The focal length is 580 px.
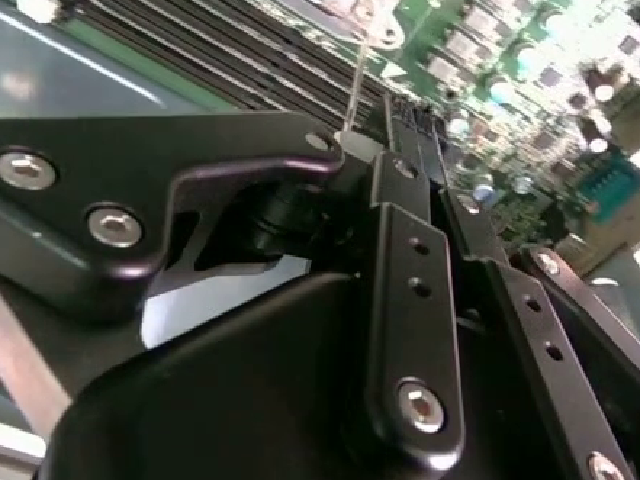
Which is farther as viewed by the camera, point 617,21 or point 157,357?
point 617,21

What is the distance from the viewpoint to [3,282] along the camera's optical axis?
75 mm

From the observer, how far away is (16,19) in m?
0.208

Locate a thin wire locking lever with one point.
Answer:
(357,74)

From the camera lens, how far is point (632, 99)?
0.209 meters

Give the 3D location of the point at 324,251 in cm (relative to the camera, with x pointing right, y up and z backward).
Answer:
(0.1, -0.2, -12.2)

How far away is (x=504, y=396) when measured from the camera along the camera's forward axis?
0.285 feet

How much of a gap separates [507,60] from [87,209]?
17.3cm

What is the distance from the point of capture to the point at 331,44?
0.208 metres

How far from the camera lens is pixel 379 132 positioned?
15.4 cm

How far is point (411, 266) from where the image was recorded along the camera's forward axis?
0.309ft

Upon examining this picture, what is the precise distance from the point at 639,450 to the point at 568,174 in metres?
0.156

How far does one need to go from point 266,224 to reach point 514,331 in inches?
2.02

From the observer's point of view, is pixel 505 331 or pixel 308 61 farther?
pixel 308 61

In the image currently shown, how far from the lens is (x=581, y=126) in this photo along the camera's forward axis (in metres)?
0.218

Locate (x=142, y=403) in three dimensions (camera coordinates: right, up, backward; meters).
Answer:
(-0.019, -0.017, -0.062)

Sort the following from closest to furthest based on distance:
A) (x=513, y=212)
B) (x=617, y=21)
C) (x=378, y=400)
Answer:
(x=378, y=400)
(x=617, y=21)
(x=513, y=212)
